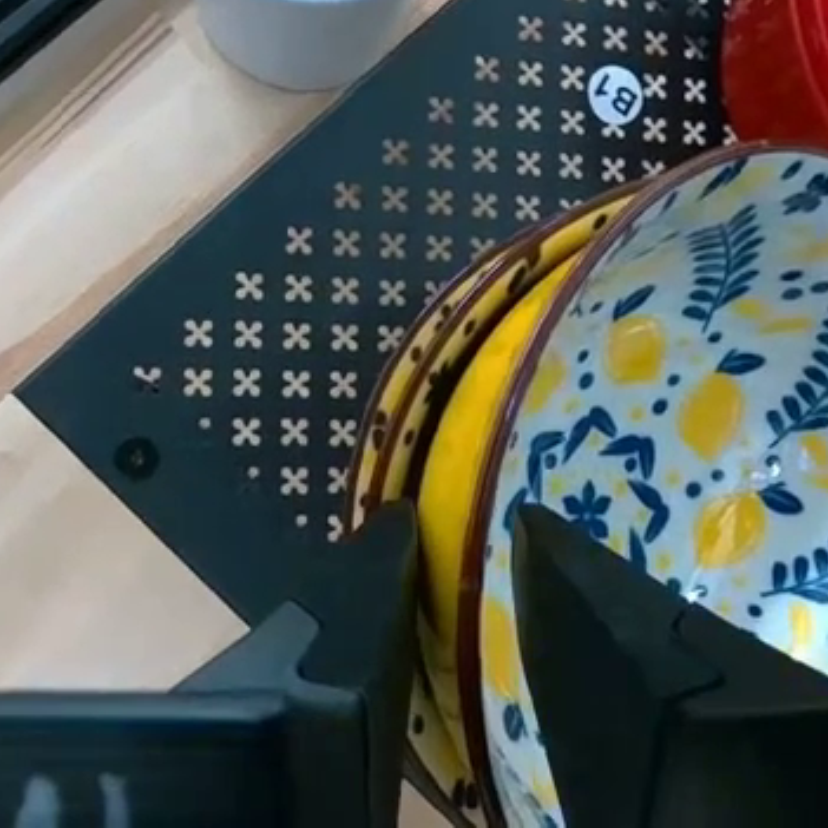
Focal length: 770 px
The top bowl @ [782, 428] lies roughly 0.084 m from the fingertips.
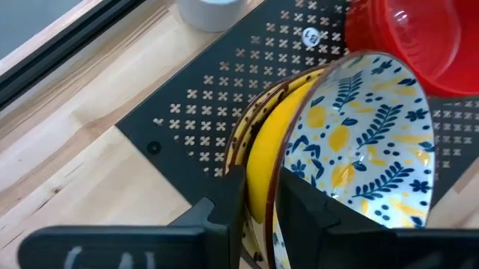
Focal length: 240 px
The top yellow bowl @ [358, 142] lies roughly 0.082 m from the fingertips.
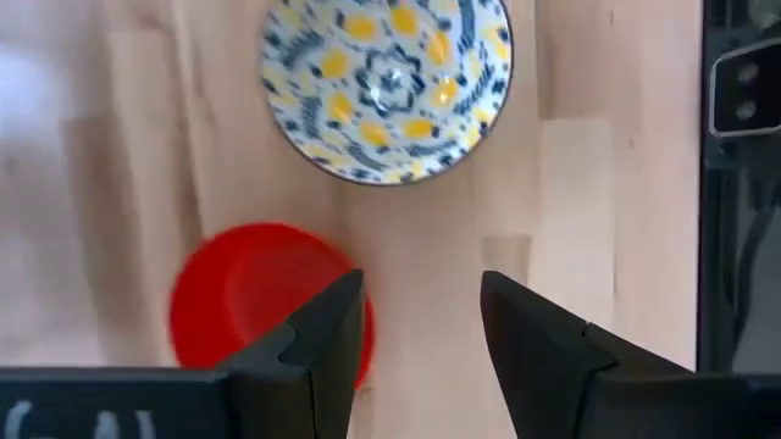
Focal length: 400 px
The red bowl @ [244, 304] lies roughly 0.204 m from the fingertips.
